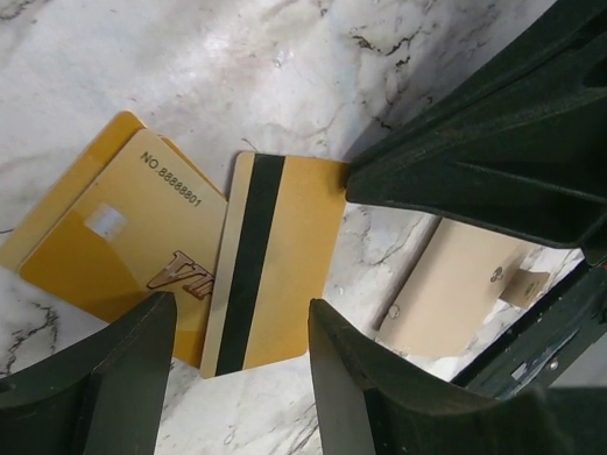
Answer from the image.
Along the tool axis, the gold card at (139, 235) sits beyond the tool tip by 0.4 inches.
